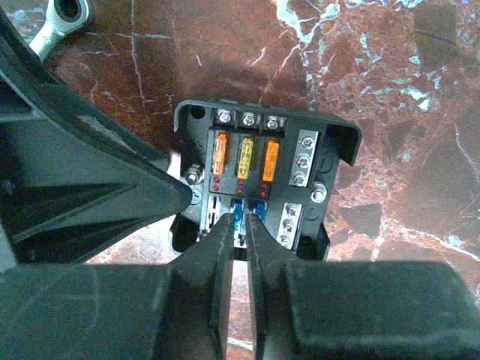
**Which way is the black fuse box near <336, 161> from the gripper, left or right?**
right

**Compute the distance along the gripper's forward axis from the finger tips to the black fuse box near <336, 161>.**
around 30 mm

